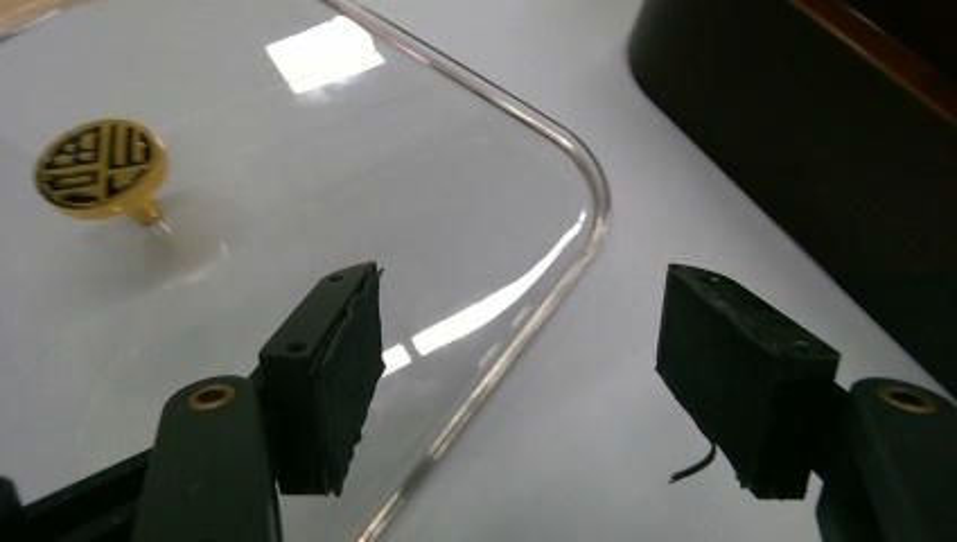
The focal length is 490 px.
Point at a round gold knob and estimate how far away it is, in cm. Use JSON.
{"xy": [100, 165], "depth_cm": 13.8}
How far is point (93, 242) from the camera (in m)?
0.173
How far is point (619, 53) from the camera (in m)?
0.228
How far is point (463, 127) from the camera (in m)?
0.204
